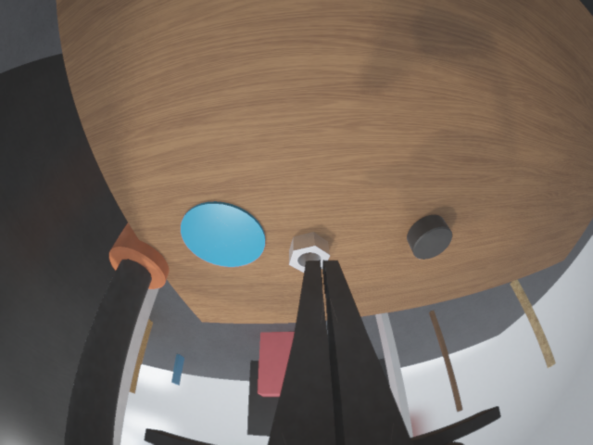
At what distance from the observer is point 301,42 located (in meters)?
0.125

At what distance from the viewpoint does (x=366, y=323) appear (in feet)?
6.096

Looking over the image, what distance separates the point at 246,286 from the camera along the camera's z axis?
1.006 feet

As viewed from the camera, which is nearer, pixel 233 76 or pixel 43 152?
pixel 233 76

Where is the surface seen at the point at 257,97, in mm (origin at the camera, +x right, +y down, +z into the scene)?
(-29, -91, 152)

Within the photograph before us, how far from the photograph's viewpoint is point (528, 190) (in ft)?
0.668

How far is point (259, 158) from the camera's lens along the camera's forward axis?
0.608 ft

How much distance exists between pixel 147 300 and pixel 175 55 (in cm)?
159.0

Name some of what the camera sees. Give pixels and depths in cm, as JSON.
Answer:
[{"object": "cylinder", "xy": [429, 236], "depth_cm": 21.9}, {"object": "coaster", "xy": [222, 234], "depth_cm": 23.4}, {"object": "nut", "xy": [305, 246], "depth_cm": 22.9}]

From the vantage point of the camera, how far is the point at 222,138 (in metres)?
0.171

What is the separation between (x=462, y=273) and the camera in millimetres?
317

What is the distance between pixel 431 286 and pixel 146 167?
42.3cm

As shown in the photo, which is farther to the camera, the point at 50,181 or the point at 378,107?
the point at 50,181

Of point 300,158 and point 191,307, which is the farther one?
point 191,307

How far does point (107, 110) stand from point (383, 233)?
304 millimetres

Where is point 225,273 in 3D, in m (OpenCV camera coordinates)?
(-0.092, 0.065, 0.285)

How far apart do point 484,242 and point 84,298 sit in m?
0.784

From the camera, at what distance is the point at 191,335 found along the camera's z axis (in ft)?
6.717
